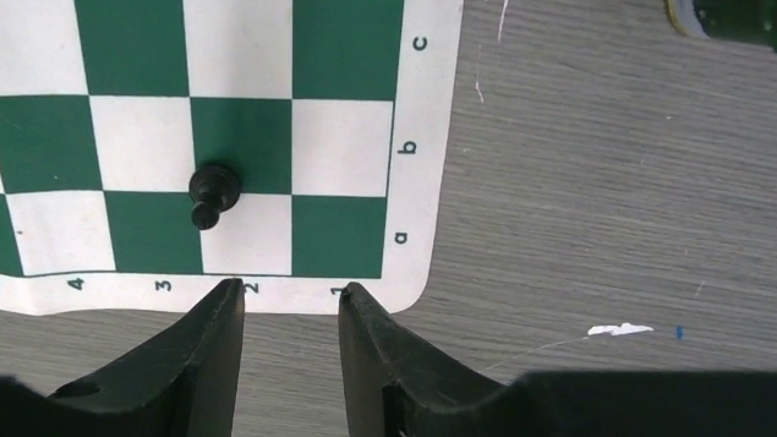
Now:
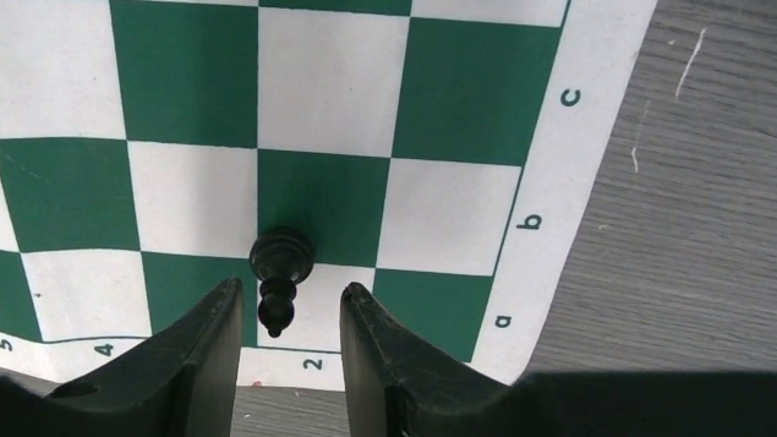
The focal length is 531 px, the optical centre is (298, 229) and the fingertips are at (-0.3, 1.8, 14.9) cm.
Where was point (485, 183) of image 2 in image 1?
[367, 116]
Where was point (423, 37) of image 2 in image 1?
[304, 2]
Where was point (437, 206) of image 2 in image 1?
[333, 137]
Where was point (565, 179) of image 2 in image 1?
[428, 110]
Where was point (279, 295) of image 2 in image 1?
[208, 204]
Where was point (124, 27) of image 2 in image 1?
[83, 5]
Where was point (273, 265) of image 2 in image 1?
[206, 184]
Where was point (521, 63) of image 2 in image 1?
[379, 19]
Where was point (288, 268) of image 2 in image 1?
[218, 188]
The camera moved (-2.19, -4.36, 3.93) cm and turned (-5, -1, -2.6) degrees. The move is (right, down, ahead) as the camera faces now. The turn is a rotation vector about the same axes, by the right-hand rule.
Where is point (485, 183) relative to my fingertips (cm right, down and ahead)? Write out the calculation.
Same point in image 1: (367, 116)
Lens distortion: small
With the camera's turn undone = (367, 116) rotated by (5, 1, 2.6) degrees = (384, 70)
Parallax in y = 70 - 183 = -113 px
Pixels from centre = 70 - 229 = -159 px
Depth = (focal length * move down - pixels from centre * move ahead) / parallax = (531 * (-4.36) - (-159) * 3.93) / (-113) = (-2315.16 - (-624.87)) / (-113) = -1690.29 / (-113) = 15.0 cm
Right of the camera = (x - centre x) * depth / focal length = (485 - 298) * 15.0 / 531 = 5.3 cm
Down from the camera = (y - centre y) * depth / focal length = (183 - 229) * 15.0 / 531 = -1.3 cm
Offset = (right, down, depth) - fingertips = (5.3, -1.3, 15.0) - (-0.3, 1.8, 14.9) = (5.6, -3.1, 0.1) cm
Would the fingertips close on that exact spot? no
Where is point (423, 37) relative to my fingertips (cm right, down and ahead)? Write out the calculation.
Same point in image 1: (304, 2)
Lens distortion: small
With the camera's turn undone = (304, 2) rotated by (5, 1, 2.6) degrees = (326, -54)
Parallax in x = 326 - 423 = -97 px
Pixels from centre = 326 - 298 = 28 px
Depth = (focal length * move right - pixels from centre * move ahead) / parallax = (531 * (-2.19) - 28 * 3.93) / (-97) = (-1162.89 - 110.04) / (-97) = -1272.93 / (-97) = 13.1 cm
Right of the camera = (x - centre x) * depth / focal length = (423 - 298) * 13.1 / 531 = 3.1 cm
Down from the camera = (y - centre y) * depth / focal length = (37 - 229) * 13.1 / 531 = -4.7 cm
Offset = (right, down, depth) - fingertips = (3.1, -4.7, 13.1) - (-0.3, 1.8, 14.9) = (3.4, -6.5, -1.8) cm
Would the fingertips close on that exact spot? no
